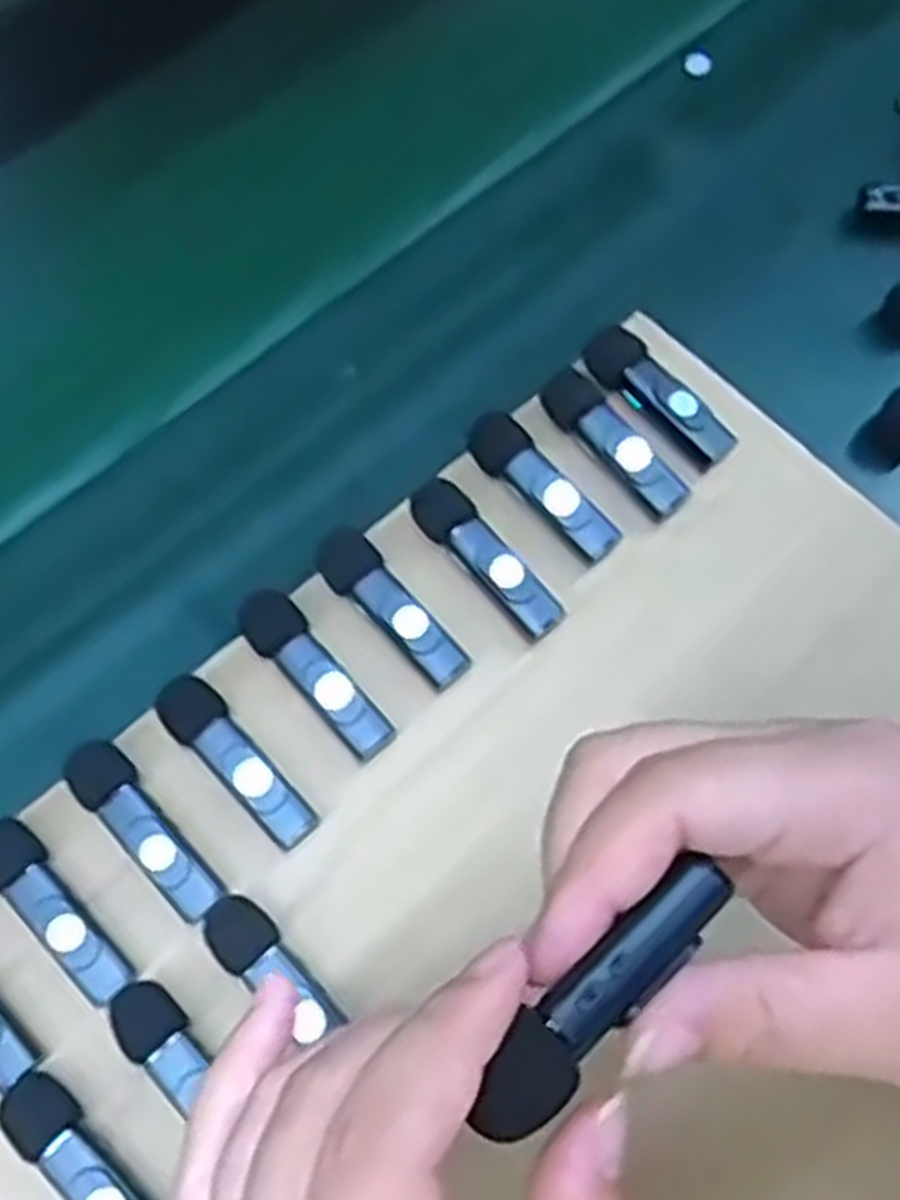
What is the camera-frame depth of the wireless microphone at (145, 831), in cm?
34.3
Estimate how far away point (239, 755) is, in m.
0.346
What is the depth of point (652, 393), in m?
0.394
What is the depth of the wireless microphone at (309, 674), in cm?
36.0
